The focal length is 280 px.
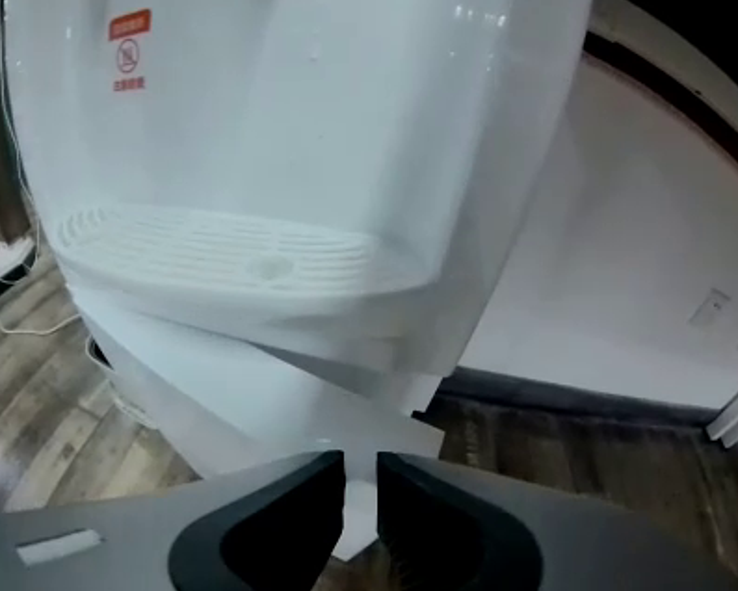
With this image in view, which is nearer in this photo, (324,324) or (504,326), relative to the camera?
(324,324)

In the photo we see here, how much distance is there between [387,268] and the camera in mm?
118

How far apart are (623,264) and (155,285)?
23.78 inches

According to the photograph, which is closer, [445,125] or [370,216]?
[445,125]

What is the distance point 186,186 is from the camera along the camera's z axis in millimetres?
134

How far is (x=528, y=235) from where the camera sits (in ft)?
1.302

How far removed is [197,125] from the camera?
0.116m

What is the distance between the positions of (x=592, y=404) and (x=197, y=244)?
0.840 m

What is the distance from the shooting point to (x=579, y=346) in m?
0.493

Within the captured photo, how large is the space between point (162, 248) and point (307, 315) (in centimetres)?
7.9

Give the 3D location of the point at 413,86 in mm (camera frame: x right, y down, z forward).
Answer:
(18, -82, 96)

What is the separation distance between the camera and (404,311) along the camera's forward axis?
0.374 ft

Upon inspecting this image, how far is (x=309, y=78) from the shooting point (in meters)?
0.101

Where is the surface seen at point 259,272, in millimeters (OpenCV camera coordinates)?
(-43, -9, 106)

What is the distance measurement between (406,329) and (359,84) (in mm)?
104

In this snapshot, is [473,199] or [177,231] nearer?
[473,199]

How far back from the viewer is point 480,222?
3.98 inches

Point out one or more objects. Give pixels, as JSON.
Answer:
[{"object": "door", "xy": [251, 378]}]
